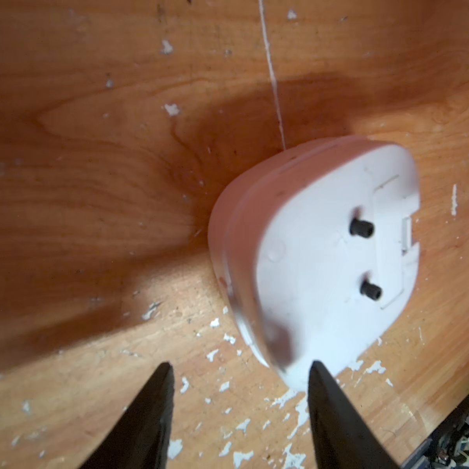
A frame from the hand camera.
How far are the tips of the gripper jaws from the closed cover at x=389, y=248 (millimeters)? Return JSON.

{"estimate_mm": 79}

